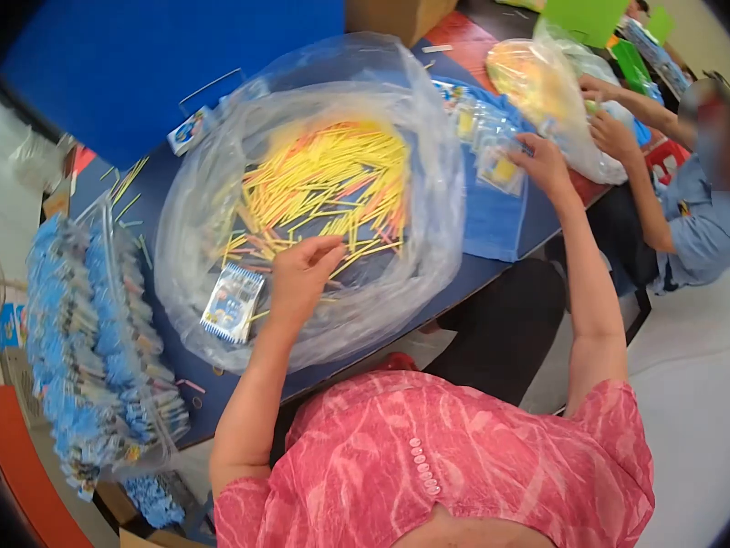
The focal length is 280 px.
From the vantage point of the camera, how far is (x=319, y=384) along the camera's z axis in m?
0.399

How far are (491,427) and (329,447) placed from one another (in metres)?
0.170

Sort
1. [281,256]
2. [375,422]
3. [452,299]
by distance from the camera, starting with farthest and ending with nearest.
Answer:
[452,299] > [281,256] > [375,422]

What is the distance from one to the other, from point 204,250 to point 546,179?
537 millimetres

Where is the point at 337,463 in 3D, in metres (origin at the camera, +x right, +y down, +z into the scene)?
(-0.029, 0.184, 0.229)

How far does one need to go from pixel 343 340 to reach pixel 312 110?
1.195ft

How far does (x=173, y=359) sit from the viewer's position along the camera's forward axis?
38.8 centimetres

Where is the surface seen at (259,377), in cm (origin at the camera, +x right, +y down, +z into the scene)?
(-12.1, 11.7, 28.8)

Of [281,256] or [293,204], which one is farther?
[293,204]

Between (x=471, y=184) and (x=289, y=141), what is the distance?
320 millimetres

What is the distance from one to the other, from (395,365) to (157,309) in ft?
2.344

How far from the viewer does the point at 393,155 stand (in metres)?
0.441

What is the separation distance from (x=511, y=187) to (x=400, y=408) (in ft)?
1.316

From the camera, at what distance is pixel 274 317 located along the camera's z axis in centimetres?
30.5

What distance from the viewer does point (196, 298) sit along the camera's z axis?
1.274 feet

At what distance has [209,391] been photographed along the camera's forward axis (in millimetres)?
380

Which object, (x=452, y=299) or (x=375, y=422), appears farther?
(x=452, y=299)

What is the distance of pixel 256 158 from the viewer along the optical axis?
1.442 feet

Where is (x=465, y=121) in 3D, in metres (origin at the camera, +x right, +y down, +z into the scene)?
(0.184, -0.285, 0.444)

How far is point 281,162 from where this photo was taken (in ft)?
1.423

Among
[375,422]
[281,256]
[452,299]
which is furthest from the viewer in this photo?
[452,299]

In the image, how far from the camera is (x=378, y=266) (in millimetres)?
421
